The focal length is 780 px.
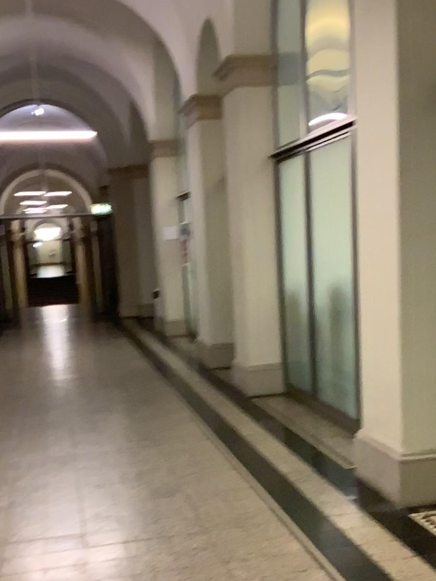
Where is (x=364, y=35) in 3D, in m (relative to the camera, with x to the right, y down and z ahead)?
(0.79, -1.38, 4.37)

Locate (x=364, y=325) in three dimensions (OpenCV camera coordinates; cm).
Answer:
(86, 21, 462)

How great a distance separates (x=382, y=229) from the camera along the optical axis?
4.31 m

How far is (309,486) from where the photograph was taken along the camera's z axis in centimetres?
442

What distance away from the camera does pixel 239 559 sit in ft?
11.3

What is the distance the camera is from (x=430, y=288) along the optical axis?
4.05 m

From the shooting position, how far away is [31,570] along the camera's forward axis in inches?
134

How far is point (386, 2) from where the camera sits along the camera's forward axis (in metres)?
4.16

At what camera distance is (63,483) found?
469cm

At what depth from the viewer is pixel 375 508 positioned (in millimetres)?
4015

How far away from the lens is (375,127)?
4372mm
